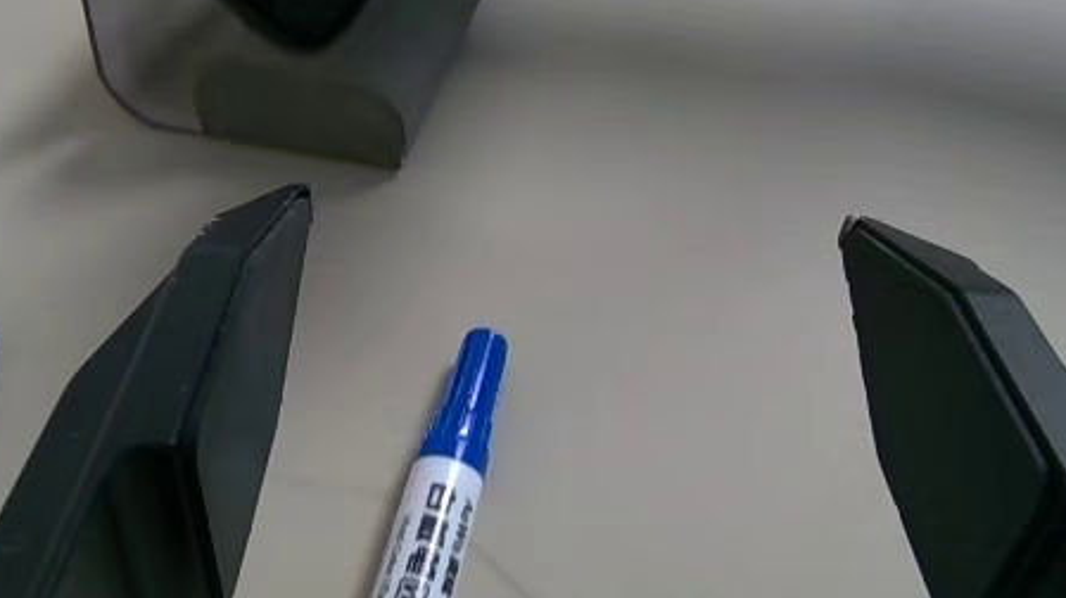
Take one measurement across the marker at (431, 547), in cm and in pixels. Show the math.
True size: about 1.4 cm
Opposite edges: (391, 535), (463, 558)
Size in pixels = sqrt((463 - 391)^2 + (558 - 535)^2) = 76 px
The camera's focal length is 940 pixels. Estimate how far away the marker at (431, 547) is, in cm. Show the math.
Depth = focal length * true size / size in pixels = 940 * 1.4 / 76 = 17.3 cm
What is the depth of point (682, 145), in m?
0.263
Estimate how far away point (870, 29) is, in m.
0.306
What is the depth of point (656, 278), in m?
0.229
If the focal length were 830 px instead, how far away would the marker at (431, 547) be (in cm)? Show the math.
Depth = focal length * true size / size in pixels = 830 * 1.4 / 76 = 15.3 cm
